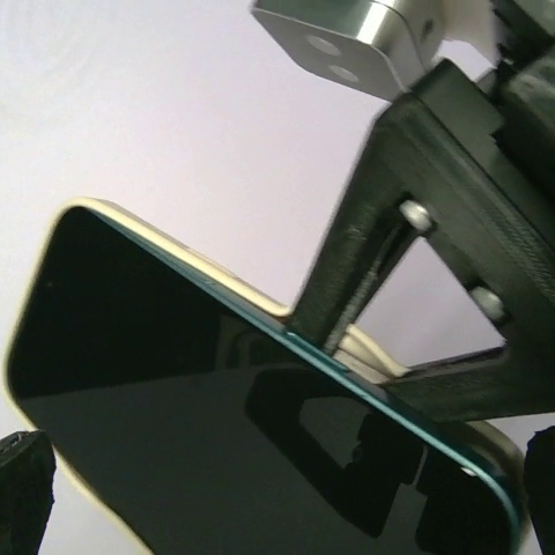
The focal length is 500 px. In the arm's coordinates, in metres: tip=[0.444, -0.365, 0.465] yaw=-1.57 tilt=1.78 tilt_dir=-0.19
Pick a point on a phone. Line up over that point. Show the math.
Phone: at (237, 445)
Spot straight below the gripper: (375, 548)
Error right in the image ≈ -0.015 m
Error up in the image ≈ 0.023 m
Image right, in the arm's axes = (cos(yaw), sin(yaw)) = (cos(-1.57), sin(-1.57)) = (0.001, -1.000)
Image up, in the arm's axes = (-sin(yaw), cos(yaw)) = (1.000, 0.001)
Move = error right × image right + error up × image up = -0.015 × (0.001, -1.000) + 0.023 × (1.000, 0.001) = (0.023, 0.015) m
New position = tip + move = (0.444, -0.365) + (0.023, 0.015) = (0.467, -0.350) m
Distance to move = √(0.023² + 0.015²) = 0.027 m
Lined up already (within 0.02 m)? 0.027 ≥ 0.02, so no
